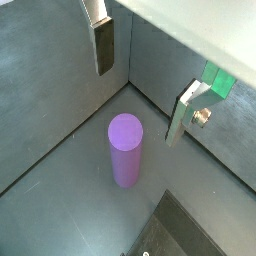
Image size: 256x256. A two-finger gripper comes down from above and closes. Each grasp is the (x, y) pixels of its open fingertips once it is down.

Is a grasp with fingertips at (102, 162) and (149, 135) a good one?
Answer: Yes

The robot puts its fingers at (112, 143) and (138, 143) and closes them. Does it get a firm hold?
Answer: No

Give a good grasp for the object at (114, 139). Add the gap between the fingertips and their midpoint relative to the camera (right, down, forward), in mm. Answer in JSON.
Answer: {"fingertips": [[102, 146], [148, 145]], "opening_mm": 71, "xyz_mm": [1, 20, 245]}

